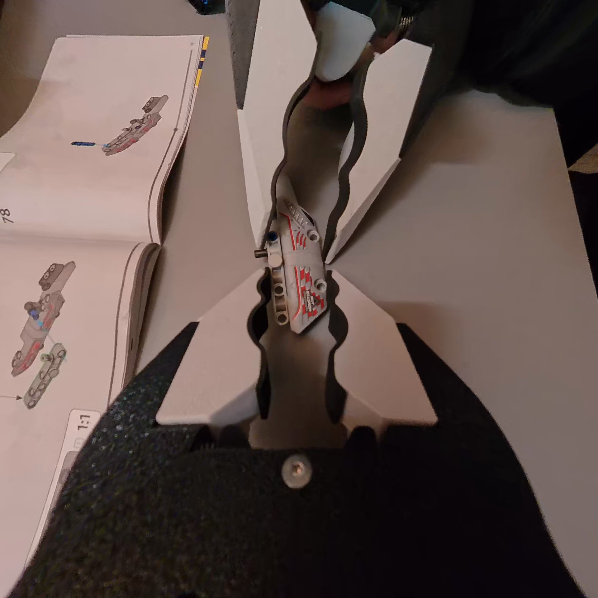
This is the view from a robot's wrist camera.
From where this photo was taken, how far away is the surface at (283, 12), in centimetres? about 9.7 centimetres
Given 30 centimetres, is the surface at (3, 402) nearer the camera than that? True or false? true
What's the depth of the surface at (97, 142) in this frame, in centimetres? about 18.0 centimetres
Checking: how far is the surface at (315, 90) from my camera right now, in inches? about 6.0 inches
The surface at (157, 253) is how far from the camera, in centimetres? about 16.0 centimetres
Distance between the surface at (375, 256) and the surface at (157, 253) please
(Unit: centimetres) about 13.9 centimetres
